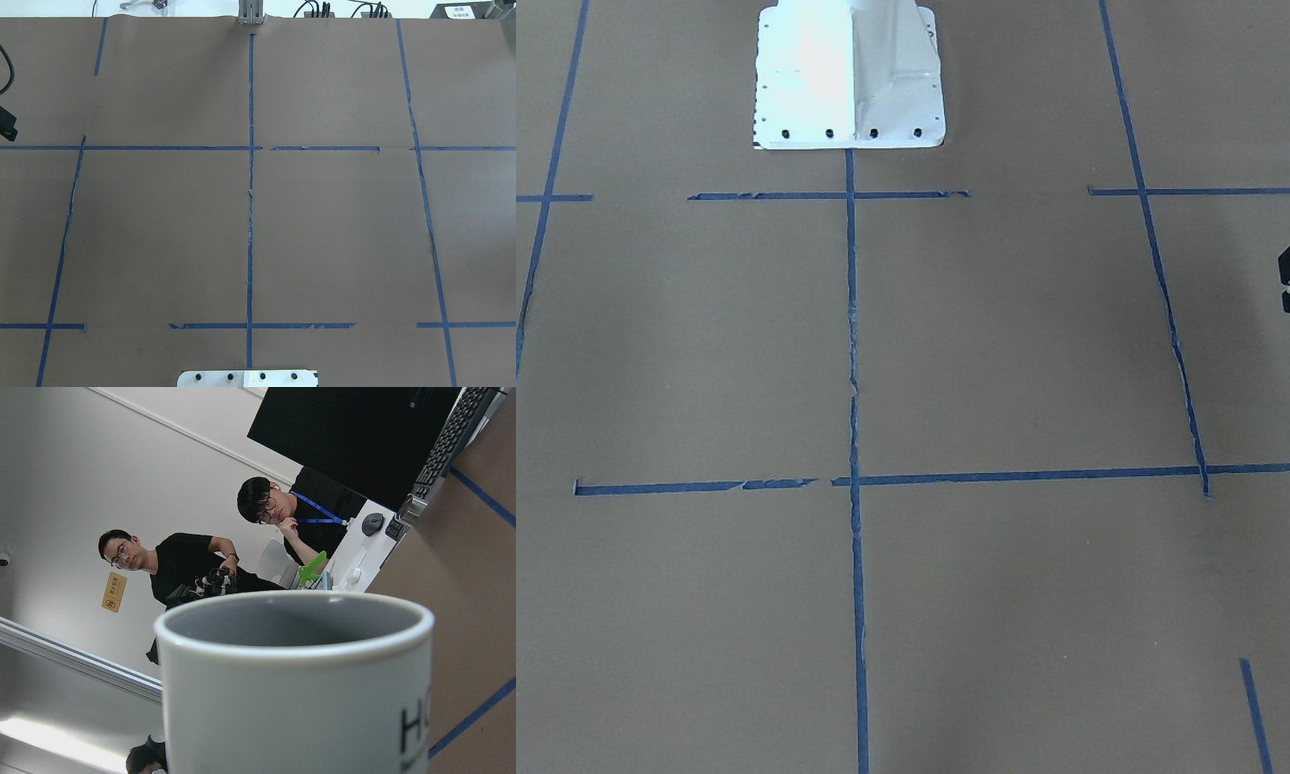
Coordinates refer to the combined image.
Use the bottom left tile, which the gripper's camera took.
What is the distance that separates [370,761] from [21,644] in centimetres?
110.0

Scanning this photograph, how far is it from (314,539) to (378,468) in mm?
975

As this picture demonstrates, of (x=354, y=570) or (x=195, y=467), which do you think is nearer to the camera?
(x=354, y=570)

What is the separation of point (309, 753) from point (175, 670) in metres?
0.039

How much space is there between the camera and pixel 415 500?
2.320 feet

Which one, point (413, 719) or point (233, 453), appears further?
point (233, 453)

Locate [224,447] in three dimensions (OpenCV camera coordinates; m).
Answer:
(-0.235, -0.901, 2.542)

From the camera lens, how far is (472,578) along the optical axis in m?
0.475

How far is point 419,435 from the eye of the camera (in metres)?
0.683

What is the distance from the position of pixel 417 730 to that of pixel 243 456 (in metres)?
2.621

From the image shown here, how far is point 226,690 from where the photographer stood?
0.089 meters

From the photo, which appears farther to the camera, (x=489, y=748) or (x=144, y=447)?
(x=144, y=447)

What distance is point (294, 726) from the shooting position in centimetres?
8.7

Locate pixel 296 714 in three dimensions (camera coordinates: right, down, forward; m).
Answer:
(0.009, 0.031, 0.087)

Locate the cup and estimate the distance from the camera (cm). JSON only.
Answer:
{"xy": [299, 700], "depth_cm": 8.6}

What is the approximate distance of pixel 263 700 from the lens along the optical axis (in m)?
0.087

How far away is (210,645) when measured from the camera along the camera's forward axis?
3.58 inches

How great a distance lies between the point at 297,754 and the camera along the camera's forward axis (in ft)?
0.289
